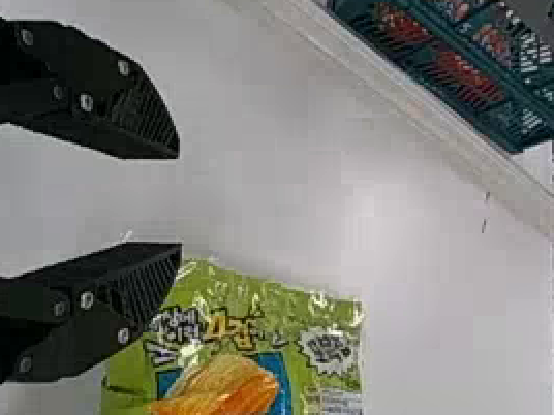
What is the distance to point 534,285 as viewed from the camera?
47.2 cm

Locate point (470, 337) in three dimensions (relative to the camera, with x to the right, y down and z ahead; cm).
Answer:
(17.8, 12.1, 40.0)

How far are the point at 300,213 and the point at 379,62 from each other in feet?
0.480

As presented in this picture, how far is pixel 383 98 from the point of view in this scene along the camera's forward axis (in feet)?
1.307

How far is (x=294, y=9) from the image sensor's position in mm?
340

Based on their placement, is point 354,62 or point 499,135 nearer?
point 354,62

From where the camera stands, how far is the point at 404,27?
38.9cm

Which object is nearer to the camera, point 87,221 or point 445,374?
point 87,221

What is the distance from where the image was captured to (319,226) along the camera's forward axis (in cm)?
34.0

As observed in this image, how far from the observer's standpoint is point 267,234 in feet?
1.034

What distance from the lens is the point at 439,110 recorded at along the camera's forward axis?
397mm

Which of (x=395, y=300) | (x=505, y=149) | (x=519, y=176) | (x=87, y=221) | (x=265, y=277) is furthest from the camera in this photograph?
(x=505, y=149)

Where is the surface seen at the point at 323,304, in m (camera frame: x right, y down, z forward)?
(0.032, 0.067, 0.308)

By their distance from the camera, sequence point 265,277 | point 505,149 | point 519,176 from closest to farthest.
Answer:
point 265,277 → point 519,176 → point 505,149

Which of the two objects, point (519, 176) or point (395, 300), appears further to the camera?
point (519, 176)

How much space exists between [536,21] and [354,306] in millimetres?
269

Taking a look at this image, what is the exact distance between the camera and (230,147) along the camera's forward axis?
31.5cm

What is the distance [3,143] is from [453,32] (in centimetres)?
33.7

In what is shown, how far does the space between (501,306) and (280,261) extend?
26.1 centimetres

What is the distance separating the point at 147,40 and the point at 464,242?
1.086ft

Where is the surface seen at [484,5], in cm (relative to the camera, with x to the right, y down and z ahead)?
(16.4, -16.1, 33.6)

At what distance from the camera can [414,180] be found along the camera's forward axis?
1.347ft

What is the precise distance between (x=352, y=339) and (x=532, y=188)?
0.938 ft
